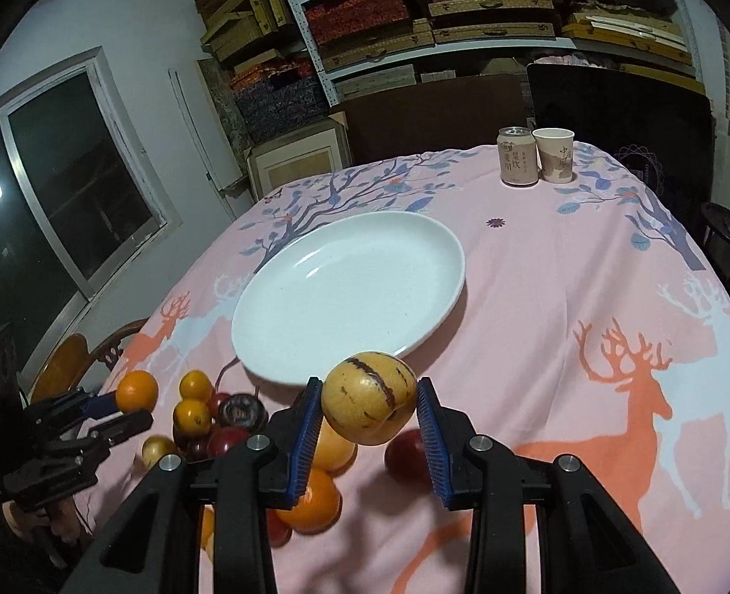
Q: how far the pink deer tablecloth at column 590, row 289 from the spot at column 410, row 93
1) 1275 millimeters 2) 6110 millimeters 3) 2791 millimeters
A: 1
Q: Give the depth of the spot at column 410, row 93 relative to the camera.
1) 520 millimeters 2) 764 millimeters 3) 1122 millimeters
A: 3
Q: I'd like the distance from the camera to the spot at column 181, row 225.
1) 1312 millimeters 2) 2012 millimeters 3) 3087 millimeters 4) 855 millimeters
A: 1
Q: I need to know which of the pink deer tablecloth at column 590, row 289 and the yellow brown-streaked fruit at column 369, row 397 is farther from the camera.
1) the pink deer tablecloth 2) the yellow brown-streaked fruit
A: 1
